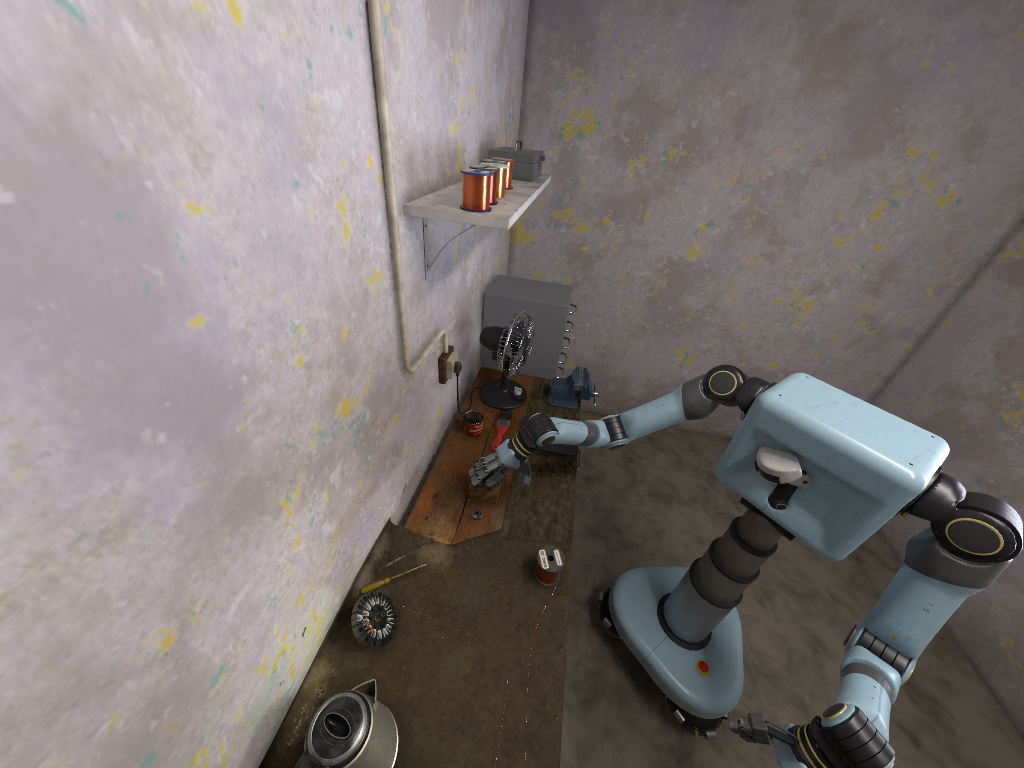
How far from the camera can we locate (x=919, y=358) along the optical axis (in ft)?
6.805

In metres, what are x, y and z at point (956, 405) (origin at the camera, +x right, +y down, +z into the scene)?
(2.221, 0.107, 1.844)

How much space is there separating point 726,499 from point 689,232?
1.569 m

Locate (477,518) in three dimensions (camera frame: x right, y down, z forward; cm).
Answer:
(-10.3, 40.1, 110.1)

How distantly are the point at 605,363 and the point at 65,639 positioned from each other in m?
2.471

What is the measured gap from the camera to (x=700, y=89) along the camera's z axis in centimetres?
166.7

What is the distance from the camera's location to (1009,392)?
1.642 m

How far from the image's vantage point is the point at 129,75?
30.5 centimetres

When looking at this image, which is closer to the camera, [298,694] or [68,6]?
[68,6]

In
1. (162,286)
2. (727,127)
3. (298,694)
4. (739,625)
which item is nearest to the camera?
(162,286)

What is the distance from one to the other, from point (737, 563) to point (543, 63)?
7.134 feet

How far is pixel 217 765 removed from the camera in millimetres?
555

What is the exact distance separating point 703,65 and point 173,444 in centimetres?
225.7

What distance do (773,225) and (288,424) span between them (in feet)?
7.653

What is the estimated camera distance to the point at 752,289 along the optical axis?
2099mm

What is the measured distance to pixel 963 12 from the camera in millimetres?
1407

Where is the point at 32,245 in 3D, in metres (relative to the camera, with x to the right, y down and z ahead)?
(-0.349, -0.101, 0.268)

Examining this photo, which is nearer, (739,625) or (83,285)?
(83,285)

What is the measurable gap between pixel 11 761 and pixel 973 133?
3.055 m

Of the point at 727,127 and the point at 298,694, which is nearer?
the point at 298,694

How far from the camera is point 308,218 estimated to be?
536 mm

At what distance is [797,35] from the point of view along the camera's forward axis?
151.9cm

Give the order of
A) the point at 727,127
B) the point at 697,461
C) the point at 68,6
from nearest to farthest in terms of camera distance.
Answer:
the point at 68,6, the point at 727,127, the point at 697,461
